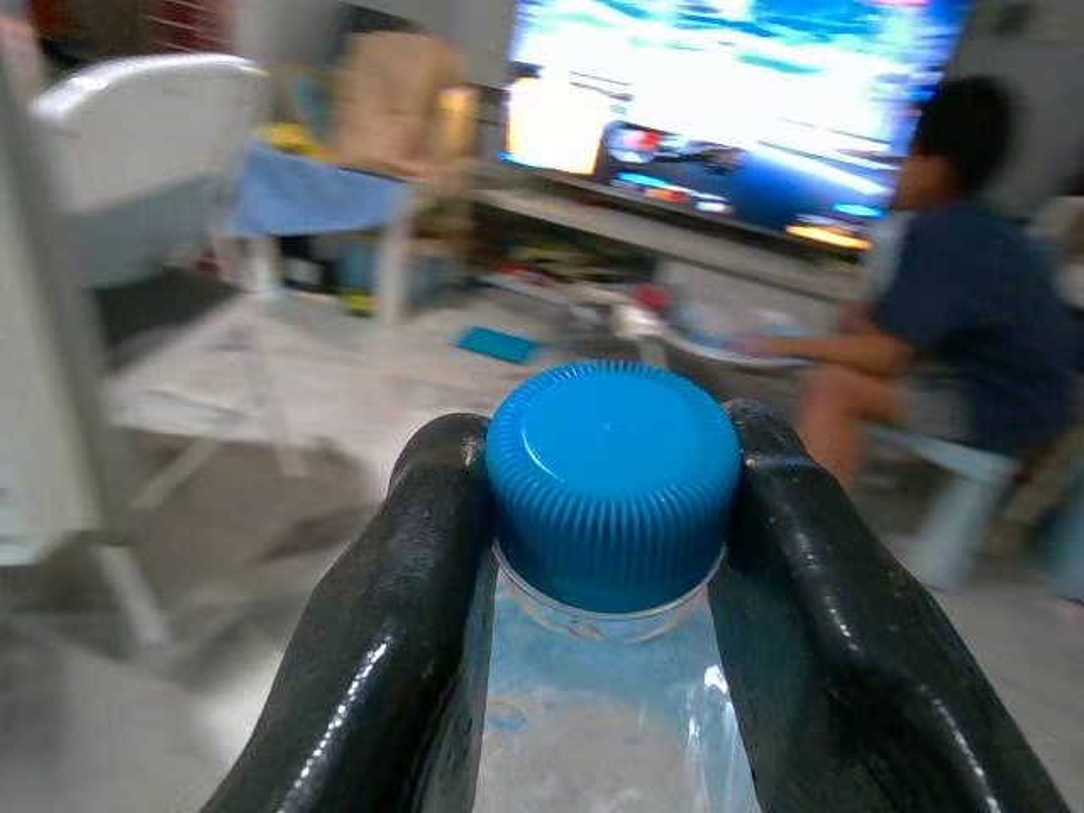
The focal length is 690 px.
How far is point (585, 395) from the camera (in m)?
0.084
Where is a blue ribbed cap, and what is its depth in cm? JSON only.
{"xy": [613, 481], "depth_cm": 7.3}
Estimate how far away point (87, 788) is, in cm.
80.5
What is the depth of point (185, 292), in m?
1.012
